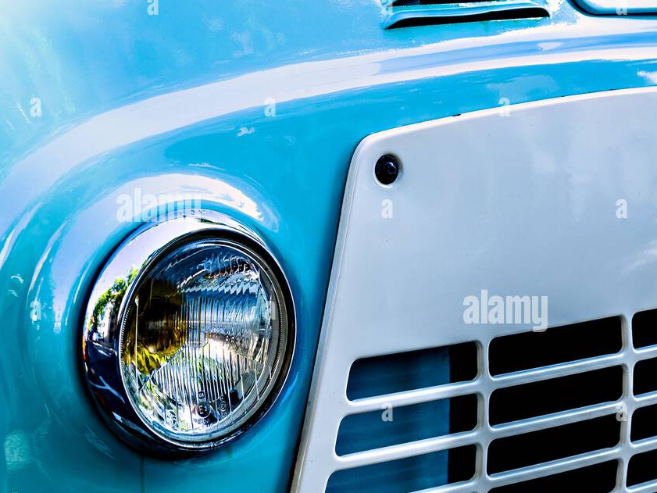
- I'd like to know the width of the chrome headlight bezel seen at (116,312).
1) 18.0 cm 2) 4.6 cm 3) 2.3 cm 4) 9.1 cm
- 1)
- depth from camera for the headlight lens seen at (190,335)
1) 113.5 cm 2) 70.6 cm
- 1)
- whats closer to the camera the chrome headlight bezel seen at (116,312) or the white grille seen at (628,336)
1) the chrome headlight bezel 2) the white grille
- 1)
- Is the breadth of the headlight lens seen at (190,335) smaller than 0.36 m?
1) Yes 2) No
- 1)
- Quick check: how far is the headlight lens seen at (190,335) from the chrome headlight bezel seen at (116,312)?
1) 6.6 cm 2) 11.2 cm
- 1)
